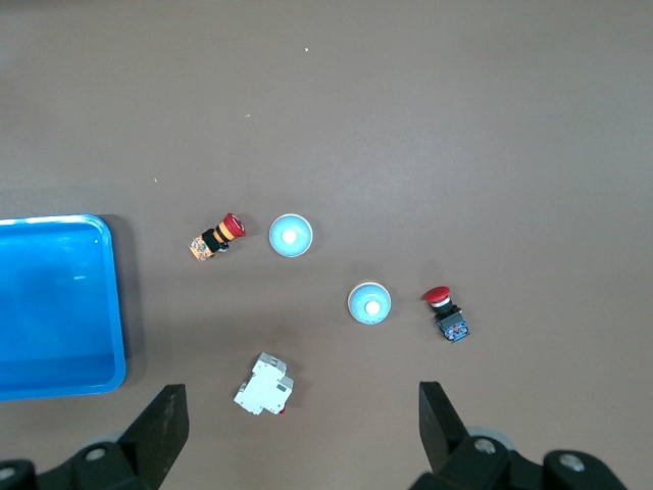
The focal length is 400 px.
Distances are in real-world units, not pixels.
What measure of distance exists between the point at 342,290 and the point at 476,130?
12.22 inches

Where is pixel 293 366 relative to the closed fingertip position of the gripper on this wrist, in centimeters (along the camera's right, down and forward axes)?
(-4.4, 12.5, 44.2)

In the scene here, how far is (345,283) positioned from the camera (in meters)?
0.60

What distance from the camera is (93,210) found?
583mm

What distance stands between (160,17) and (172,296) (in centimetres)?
40.6

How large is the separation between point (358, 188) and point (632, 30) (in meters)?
0.46

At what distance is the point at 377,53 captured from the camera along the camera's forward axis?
571 mm

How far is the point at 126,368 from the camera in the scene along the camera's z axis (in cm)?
60.2

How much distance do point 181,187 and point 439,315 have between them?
0.43 m

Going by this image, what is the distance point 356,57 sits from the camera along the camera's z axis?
57.1cm

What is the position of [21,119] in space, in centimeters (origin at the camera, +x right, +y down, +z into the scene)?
(-44.9, -18.5, 57.2)

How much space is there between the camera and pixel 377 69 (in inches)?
22.55

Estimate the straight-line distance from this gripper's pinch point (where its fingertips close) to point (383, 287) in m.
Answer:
0.42

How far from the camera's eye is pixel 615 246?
59.6 centimetres

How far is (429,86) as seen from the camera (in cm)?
57.5

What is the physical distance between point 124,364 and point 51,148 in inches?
13.22

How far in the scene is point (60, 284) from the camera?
0.59 meters

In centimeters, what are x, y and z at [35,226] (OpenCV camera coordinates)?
(-41.9, -2.9, 55.7)

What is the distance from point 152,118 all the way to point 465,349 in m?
0.58

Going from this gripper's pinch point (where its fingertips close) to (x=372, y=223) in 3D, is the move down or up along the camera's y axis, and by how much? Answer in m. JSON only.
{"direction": "up", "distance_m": 0.095}

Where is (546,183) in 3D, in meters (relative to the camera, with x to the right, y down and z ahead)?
(0.326, -0.095, 0.588)

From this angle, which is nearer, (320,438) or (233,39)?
(233,39)

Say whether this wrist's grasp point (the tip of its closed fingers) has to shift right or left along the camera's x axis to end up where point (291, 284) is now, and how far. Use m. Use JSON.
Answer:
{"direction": "left", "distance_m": 0.046}

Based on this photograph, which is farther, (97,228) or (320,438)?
(320,438)
